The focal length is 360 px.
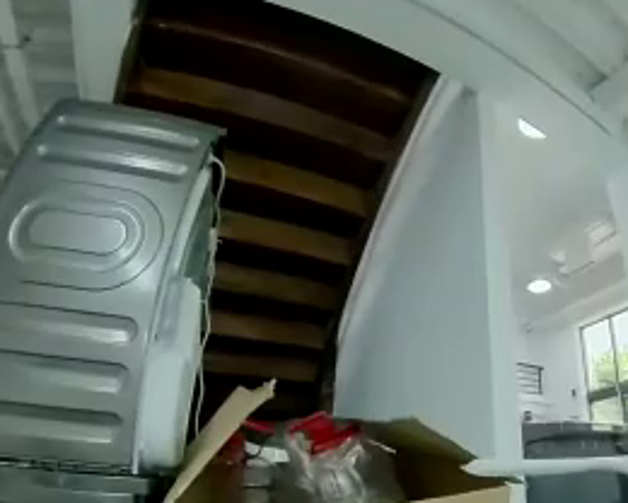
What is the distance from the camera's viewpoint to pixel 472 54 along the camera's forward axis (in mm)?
1368

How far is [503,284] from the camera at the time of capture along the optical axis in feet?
3.261

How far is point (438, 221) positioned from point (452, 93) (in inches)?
29.53

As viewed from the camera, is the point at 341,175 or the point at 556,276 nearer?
the point at 341,175

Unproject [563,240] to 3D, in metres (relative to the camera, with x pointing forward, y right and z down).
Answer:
(4.915, 3.714, -0.423)

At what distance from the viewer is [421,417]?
1.144 m

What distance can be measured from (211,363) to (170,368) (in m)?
1.502

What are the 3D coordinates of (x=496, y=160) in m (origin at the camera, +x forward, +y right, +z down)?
(1.279, 0.621, -0.369)

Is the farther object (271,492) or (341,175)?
(341,175)

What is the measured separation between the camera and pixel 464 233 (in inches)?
47.34

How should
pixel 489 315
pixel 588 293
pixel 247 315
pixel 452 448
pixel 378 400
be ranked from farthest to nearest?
1. pixel 588 293
2. pixel 247 315
3. pixel 378 400
4. pixel 489 315
5. pixel 452 448

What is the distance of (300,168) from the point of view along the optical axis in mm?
1932

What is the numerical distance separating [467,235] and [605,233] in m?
5.099

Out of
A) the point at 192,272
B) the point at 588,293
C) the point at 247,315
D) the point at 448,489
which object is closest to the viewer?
the point at 448,489

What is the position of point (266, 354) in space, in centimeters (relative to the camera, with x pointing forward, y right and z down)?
(232.6, -30.9, 60.5)

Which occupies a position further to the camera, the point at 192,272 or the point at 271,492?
the point at 192,272

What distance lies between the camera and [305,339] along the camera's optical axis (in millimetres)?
2215

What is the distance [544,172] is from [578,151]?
10.104ft

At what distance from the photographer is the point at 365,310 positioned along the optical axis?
2.135 metres

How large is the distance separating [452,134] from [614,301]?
544.9 cm

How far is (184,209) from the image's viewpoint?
96.0 cm

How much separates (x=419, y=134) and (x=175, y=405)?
1776mm

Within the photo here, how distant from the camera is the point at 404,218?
1.891 meters
